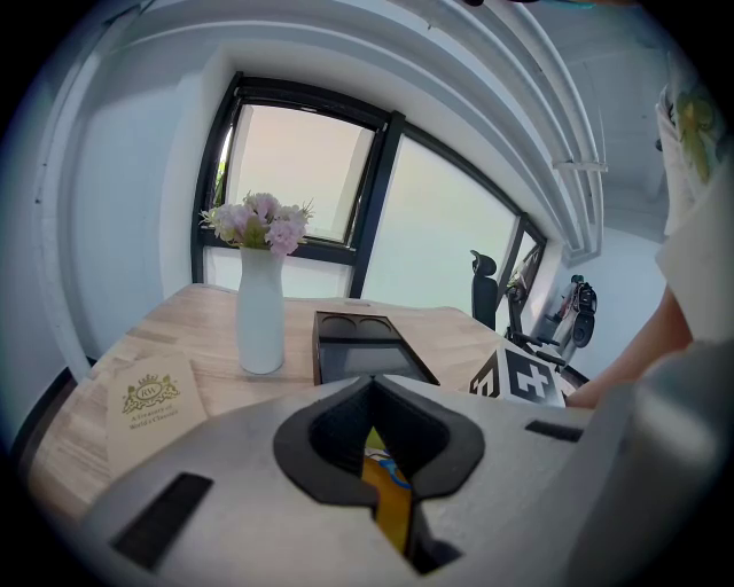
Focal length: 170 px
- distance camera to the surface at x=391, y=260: 1.171m
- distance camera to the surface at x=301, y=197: 0.928m
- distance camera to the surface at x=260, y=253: 0.219m
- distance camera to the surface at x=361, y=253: 0.971m
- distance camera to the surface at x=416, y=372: 0.313m
